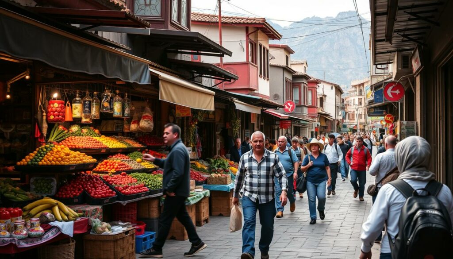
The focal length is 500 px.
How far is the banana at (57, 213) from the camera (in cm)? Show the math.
Edge pixels: (55, 205), (60, 221)
Real size: about 24.5 cm
Size in the image = sqrt((60 - 55)^2 + (221 - 205)^2) = 17 px
Depth = focal length * real size / size in the image = 500 * 24.5 / 17 = 720.6 cm
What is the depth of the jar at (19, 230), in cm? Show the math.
Edge pixels: (19, 219), (19, 239)
Real size: about 24.8 cm
Size in the image = 239 - 219 = 20 px
Depth = focal length * real size / size in the image = 500 * 24.8 / 20 = 620.0 cm
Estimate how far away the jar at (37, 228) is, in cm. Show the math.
Edge pixels: (36, 217), (36, 237)
Real size: about 25.7 cm
Size in the image = 237 - 217 = 20 px
Depth = focal length * real size / size in the image = 500 * 25.7 / 20 = 642.5 cm
